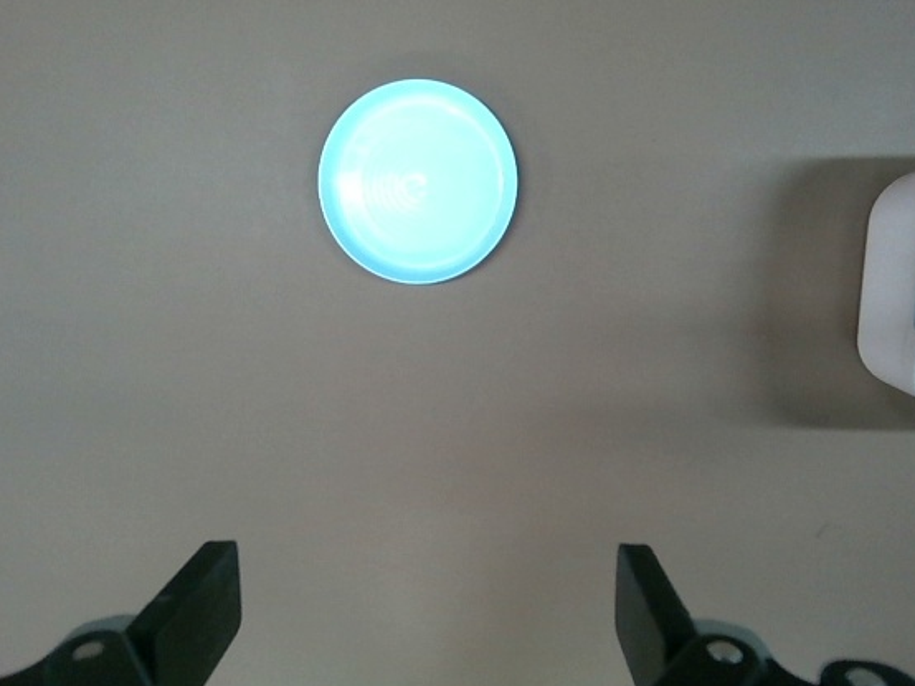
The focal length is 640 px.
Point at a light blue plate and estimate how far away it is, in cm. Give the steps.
Pixel: (417, 164)
Edges: (417, 80), (417, 283)
Size in pixels = 283 - 80 = 203 px
Actual size: about 18.5 cm
Distance from the camera = focal length * actual size / size in pixels = 640 * 18.5 / 203 = 58.3 cm
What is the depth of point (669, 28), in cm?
57.7
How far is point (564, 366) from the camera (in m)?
0.627
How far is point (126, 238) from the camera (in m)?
0.627
